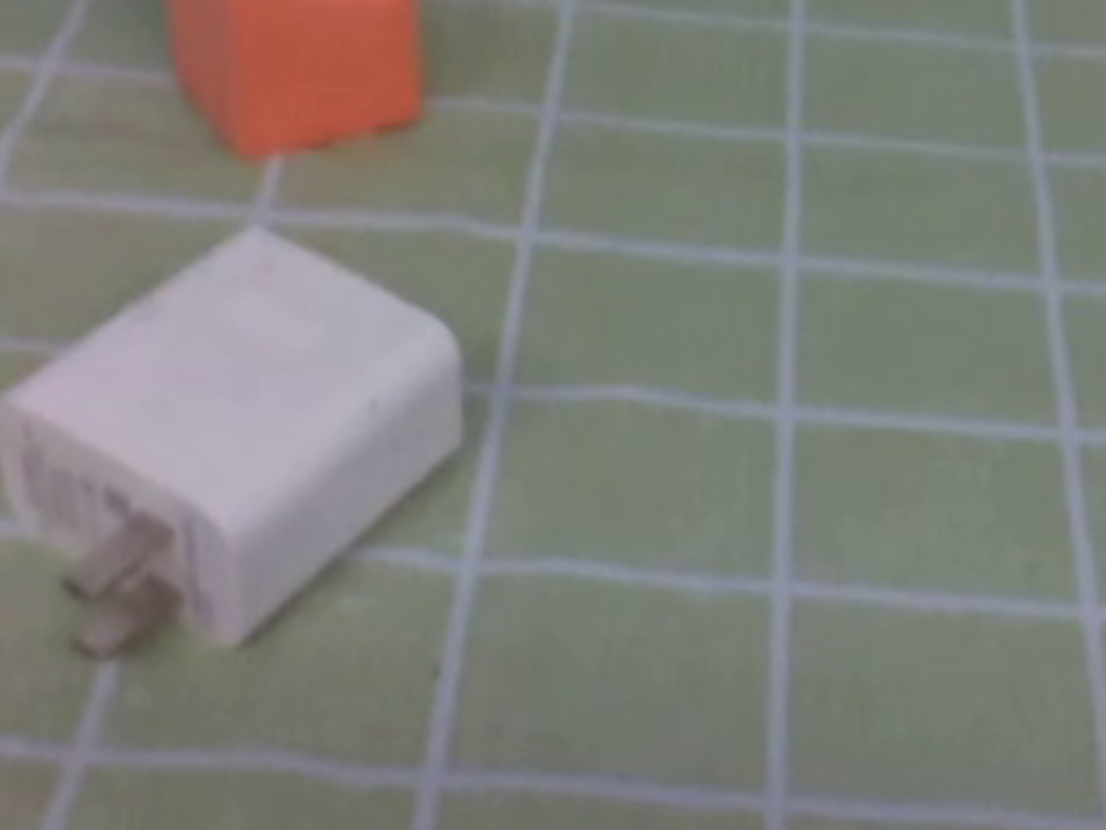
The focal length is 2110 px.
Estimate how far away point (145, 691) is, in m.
0.31
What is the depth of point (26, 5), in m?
0.43
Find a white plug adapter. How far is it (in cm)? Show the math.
Position in the image: (229, 432)
Opposite edges: (67, 556), (420, 309)
Size in pixels = √((420 - 67)² + (556 - 309)²) = 431 px
True size ≈ 6.4 cm
Depth = focal length × true size / size in pixels = 2110 × 6.4 / 431 = 31.3 cm
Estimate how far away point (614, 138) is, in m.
0.42
